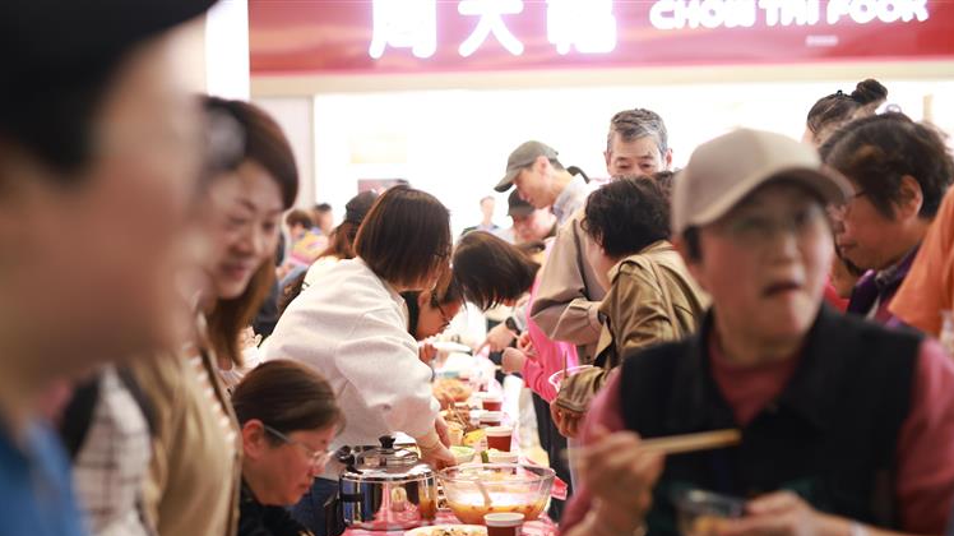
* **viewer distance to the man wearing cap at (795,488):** 6.9 feet.
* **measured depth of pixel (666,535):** 7.3 feet.
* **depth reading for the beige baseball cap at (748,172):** 7.0 feet.
